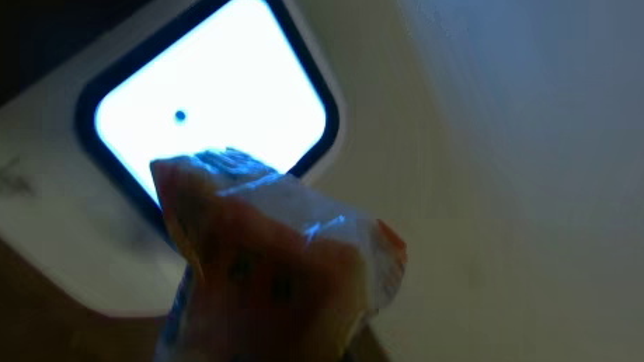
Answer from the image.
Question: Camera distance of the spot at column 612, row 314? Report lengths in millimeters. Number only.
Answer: 240

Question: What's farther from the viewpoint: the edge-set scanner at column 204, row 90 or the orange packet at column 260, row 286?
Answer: edge-set scanner

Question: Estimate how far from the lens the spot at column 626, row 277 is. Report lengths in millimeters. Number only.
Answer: 223

